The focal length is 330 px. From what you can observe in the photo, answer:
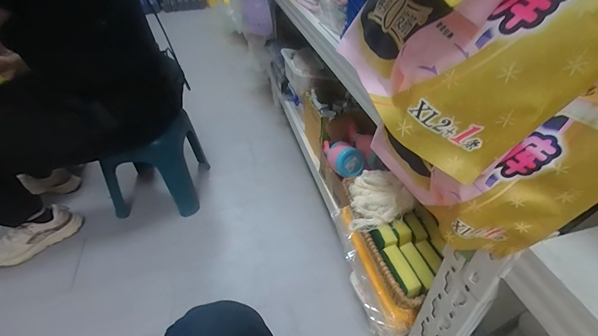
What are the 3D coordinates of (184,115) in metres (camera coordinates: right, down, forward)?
(-0.389, -0.176, 1.126)

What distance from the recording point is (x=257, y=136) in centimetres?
156.5

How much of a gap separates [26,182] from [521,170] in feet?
5.12

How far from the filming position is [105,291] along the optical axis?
99.6cm

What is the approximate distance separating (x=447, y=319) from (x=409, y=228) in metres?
0.22

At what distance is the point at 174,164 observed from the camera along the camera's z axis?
1.12 m

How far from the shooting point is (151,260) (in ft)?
3.36

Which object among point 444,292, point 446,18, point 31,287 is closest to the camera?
point 446,18

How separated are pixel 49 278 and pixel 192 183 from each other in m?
0.51

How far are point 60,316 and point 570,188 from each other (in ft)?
4.00

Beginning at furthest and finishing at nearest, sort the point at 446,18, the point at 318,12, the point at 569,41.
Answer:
the point at 318,12 → the point at 446,18 → the point at 569,41

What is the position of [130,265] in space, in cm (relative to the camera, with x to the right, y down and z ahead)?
(-51.9, 30.1, 102.2)

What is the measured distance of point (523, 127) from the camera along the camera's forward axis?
7.59 inches

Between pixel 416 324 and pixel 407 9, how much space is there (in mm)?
540

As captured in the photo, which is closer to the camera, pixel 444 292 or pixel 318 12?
pixel 444 292

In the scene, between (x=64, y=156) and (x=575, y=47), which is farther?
(x=64, y=156)

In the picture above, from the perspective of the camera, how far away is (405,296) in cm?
57.7

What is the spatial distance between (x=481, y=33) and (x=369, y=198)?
56.0 centimetres

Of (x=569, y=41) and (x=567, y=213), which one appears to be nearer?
(x=569, y=41)

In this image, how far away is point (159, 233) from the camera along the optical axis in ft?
3.62

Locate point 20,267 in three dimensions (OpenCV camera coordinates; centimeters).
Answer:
(-88.6, 31.8, 105.6)

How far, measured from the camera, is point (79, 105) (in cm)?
90.1

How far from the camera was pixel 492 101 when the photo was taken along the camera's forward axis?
19.1 centimetres
